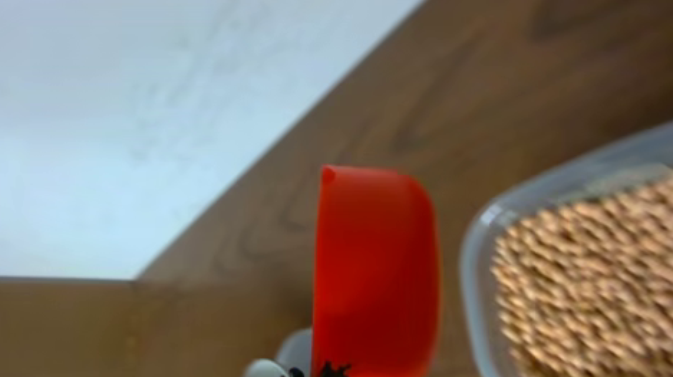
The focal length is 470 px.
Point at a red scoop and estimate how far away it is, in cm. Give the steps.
Pixel: (378, 257)
Edges: (314, 279), (438, 284)
Size in pixels = sqrt((438 - 314)**2 + (284 - 279)**2) = 124 px
True size ~ 3.0 cm
Distance from the camera = focal length * true size / size in pixels = 470 * 3.0 / 124 = 11.4 cm
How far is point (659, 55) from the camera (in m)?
0.241
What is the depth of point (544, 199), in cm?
22.3
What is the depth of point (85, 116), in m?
0.498
